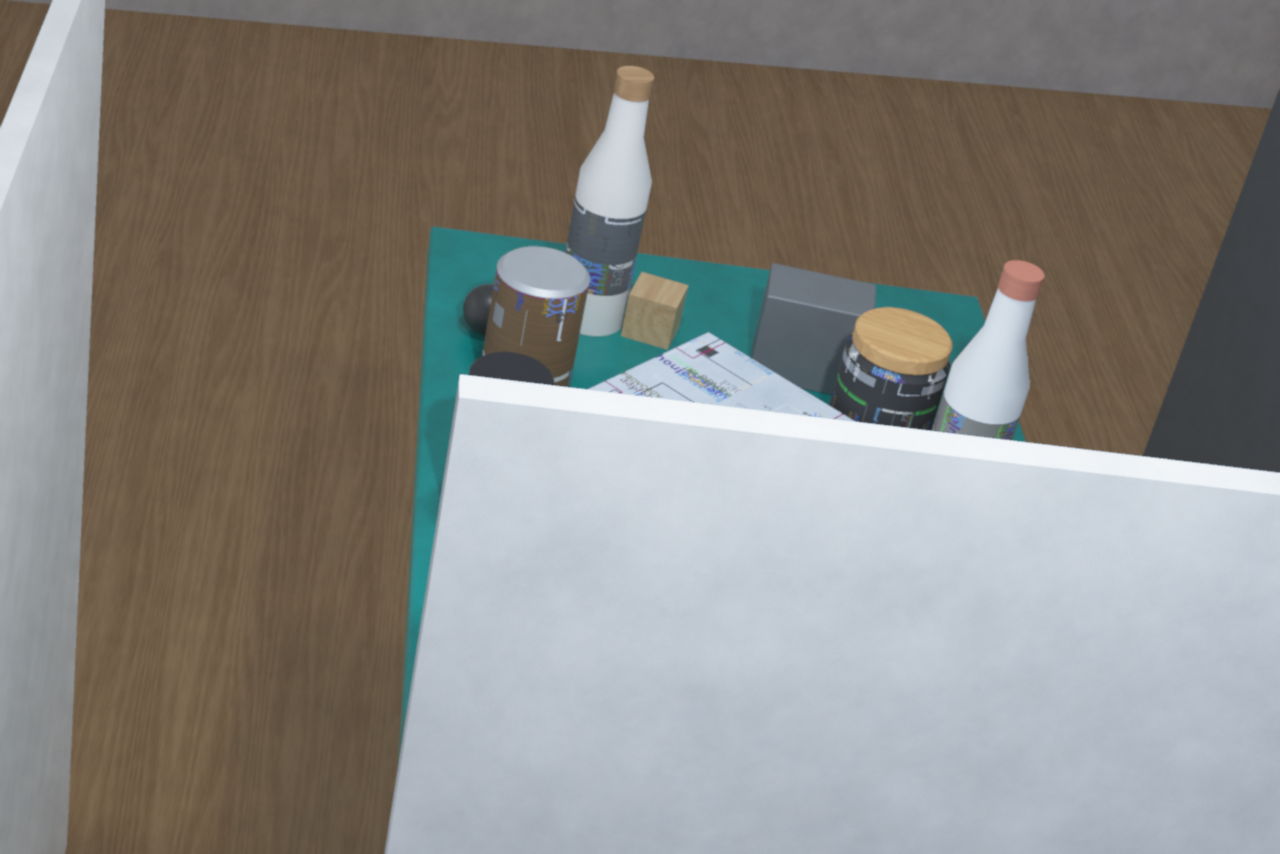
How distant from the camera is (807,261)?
12.429 ft

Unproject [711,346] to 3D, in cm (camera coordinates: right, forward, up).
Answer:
(5.7, 177.5, 6.4)

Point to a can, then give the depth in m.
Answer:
(538, 308), 1.718 m

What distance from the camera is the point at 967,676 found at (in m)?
1.21

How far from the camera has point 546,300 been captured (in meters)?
1.71

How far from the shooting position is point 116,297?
331.8 cm

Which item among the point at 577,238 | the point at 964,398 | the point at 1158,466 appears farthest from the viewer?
the point at 577,238

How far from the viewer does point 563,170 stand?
3.90 m

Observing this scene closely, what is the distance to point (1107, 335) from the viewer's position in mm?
3761

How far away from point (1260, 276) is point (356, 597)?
4.330 ft

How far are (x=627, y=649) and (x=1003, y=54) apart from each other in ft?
11.54

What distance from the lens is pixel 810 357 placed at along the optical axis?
1.85m

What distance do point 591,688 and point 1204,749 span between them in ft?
1.15

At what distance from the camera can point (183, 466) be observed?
3.01 metres

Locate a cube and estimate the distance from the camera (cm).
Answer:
(654, 310), 186.8 cm

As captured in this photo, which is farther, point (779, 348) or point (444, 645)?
point (779, 348)

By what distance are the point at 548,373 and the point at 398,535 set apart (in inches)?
55.60

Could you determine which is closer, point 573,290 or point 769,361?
point 573,290

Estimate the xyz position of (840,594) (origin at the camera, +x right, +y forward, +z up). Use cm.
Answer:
(10.6, 117.0, -8.8)
